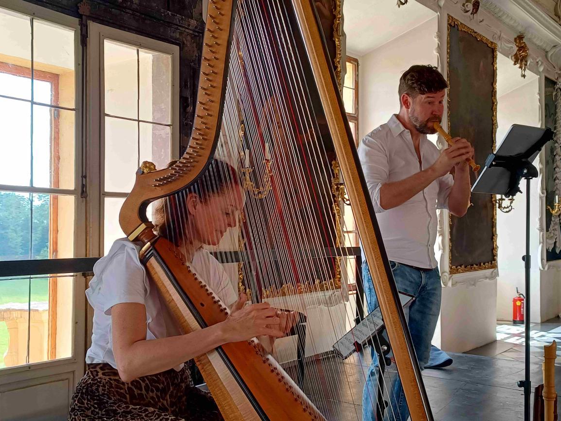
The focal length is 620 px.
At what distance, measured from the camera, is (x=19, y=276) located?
2.49 meters

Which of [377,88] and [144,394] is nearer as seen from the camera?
[144,394]

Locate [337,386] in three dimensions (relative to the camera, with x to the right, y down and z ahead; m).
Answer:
(0.28, 0.88, 3.08)

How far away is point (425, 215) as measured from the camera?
205 centimetres

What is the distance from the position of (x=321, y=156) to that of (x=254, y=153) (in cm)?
57

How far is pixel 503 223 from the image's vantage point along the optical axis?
7744mm

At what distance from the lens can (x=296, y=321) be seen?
1.28 meters

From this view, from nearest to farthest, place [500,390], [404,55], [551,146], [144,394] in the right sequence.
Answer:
[144,394], [500,390], [404,55], [551,146]

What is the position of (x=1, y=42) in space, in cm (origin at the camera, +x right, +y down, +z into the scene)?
(-119, -72, 261)

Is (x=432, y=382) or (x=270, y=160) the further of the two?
(x=432, y=382)

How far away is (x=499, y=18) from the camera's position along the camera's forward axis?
6.64 meters

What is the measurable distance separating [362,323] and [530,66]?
7218 mm

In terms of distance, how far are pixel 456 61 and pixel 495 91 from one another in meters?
1.11

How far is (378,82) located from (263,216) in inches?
184

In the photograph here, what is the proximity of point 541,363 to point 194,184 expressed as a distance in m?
4.33

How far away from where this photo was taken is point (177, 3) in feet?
10.6

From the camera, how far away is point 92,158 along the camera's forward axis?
2.89m

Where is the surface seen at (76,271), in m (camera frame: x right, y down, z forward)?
(-0.87, 0.26, 2.59)

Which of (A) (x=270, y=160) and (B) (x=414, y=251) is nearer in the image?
(A) (x=270, y=160)

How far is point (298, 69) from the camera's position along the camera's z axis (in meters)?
1.23

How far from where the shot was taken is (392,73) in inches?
231

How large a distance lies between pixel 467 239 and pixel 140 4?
4.02 metres

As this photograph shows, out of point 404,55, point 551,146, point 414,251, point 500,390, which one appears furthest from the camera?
point 551,146
